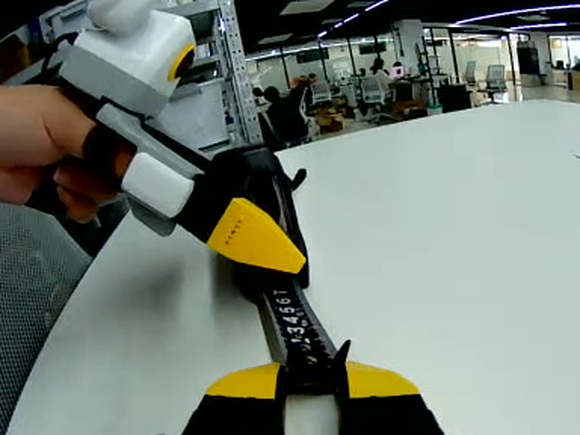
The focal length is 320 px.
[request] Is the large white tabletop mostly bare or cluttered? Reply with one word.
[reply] Bare
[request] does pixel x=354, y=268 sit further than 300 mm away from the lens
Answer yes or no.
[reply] No
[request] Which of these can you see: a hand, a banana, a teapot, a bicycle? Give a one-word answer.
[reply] Hand
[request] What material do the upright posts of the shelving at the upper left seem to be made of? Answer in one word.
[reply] Metal
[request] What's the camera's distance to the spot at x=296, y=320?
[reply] The depth is 142 mm.
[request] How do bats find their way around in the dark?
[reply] Many bats make high-pitched calls and listen for the echoes.
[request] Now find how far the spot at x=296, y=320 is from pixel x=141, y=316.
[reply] Straight line: 123 mm.
